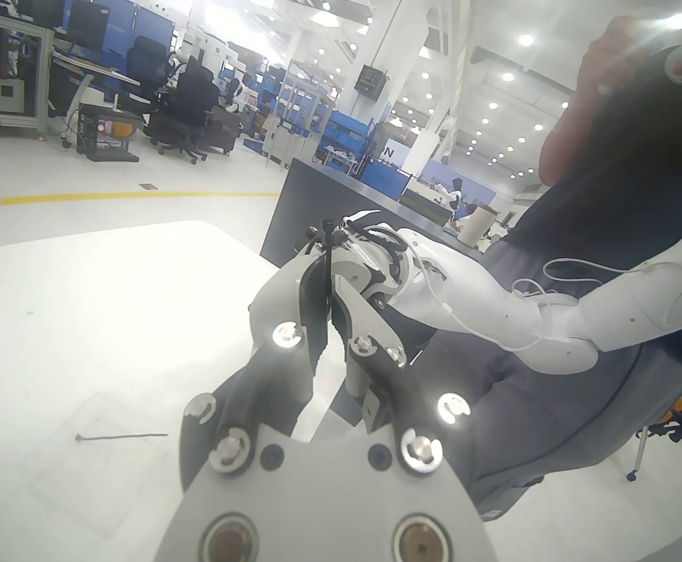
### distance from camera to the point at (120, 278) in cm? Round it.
45

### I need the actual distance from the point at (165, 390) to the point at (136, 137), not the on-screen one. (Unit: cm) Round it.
431

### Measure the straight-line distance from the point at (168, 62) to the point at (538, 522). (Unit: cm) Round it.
581

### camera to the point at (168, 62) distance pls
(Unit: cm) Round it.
330

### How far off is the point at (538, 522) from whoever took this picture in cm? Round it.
113

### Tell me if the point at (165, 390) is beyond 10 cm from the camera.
Yes

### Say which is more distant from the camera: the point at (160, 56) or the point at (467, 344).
point at (160, 56)

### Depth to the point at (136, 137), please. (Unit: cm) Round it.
325

